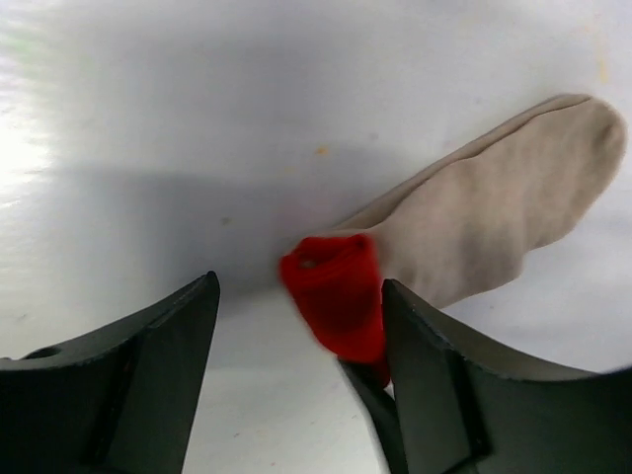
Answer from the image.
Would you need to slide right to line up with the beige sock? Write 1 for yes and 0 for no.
1
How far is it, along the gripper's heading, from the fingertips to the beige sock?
4.4 centimeters
